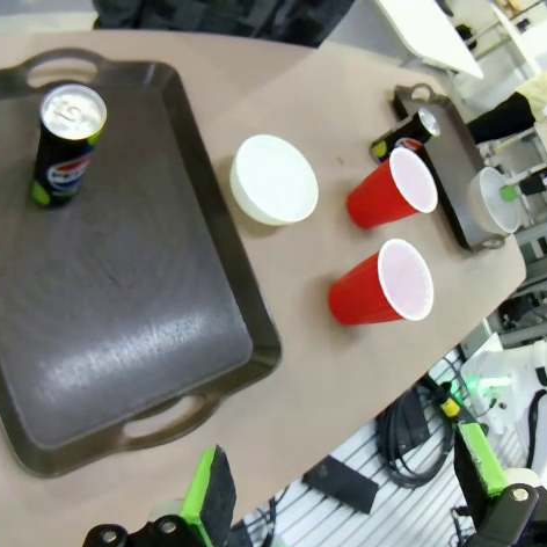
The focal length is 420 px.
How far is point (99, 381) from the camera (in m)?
0.346
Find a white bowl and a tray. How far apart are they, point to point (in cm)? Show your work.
White bowl: pixel (271, 179), depth ≈ 50.2 cm
Tray: pixel (115, 306), depth ≈ 37.6 cm
Offset across the image ≈ 20.6 cm
Depth offset = 50.2 - 37.6 = 12.6 cm
Distance = sqrt(offset across the image^2 + depth offset^2) = sqrt(20.6^2 + 12.6^2) = 24.1 cm
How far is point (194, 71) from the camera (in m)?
0.525
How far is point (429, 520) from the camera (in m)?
0.798
